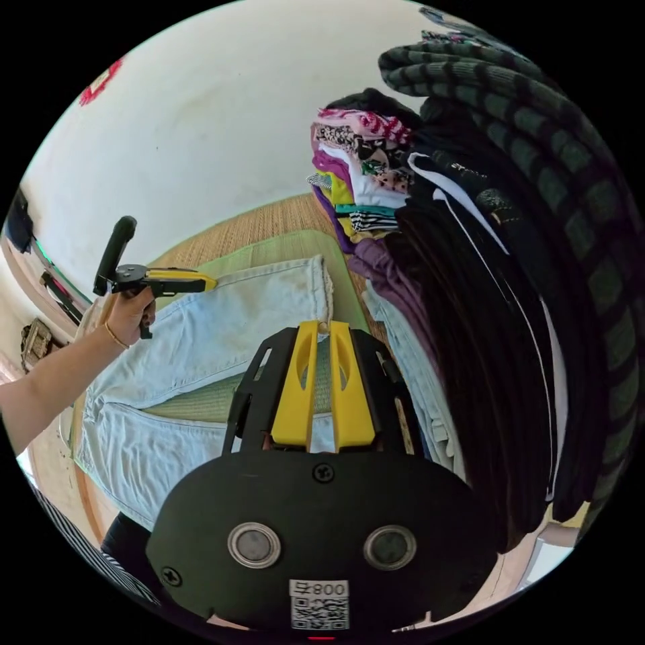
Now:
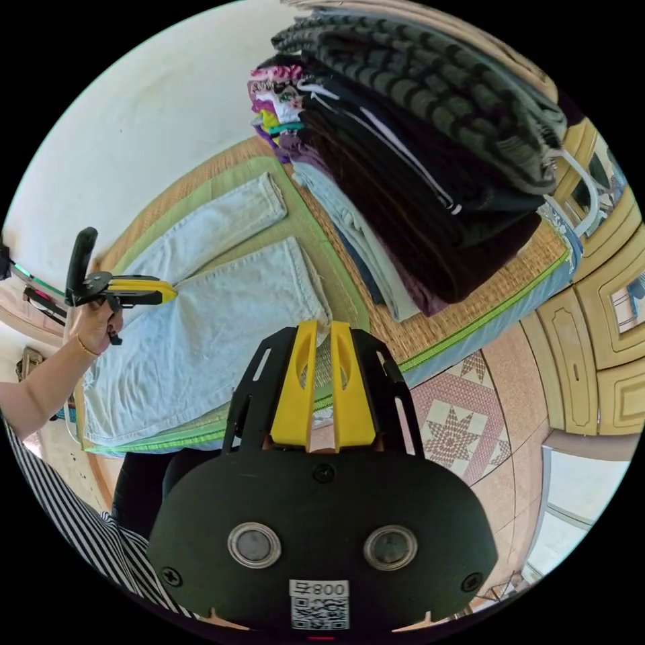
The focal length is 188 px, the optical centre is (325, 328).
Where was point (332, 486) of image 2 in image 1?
on the gripper
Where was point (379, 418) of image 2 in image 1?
on the gripper
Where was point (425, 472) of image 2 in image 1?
on the gripper
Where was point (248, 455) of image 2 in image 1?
on the gripper
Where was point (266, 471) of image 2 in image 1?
on the gripper
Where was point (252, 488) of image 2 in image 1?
on the gripper
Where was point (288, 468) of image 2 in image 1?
on the gripper
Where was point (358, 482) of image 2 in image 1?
on the gripper
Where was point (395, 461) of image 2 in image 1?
on the gripper
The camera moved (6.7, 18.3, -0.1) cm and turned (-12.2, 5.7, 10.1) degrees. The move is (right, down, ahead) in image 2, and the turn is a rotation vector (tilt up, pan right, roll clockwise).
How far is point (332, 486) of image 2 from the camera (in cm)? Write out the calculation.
Same point in image 1: it moves with the camera, so can't triangulate
Depth: about 4.1 cm
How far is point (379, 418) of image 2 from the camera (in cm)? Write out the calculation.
Same point in image 1: it moves with the camera, so can't triangulate
Depth: about 6.5 cm
